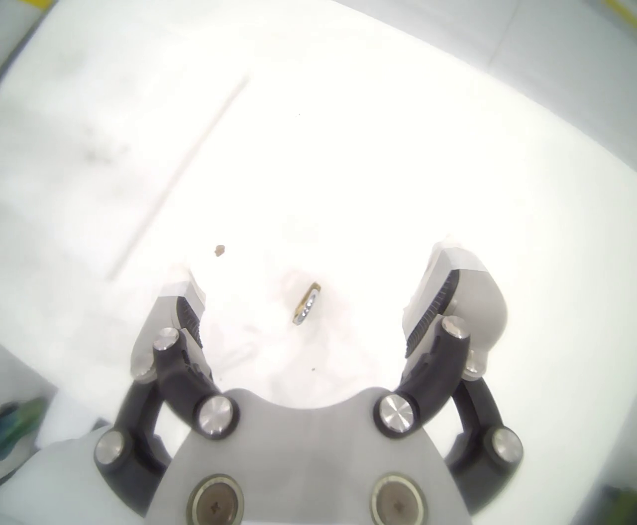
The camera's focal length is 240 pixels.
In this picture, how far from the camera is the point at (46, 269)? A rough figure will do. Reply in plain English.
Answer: The point at (46, 269) sits about 11 inches away.
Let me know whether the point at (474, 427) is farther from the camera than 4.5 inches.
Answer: no
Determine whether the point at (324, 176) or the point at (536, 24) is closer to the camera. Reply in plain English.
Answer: The point at (324, 176), by the look of it.
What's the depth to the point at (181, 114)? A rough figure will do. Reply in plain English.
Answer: Looks like 11 inches.
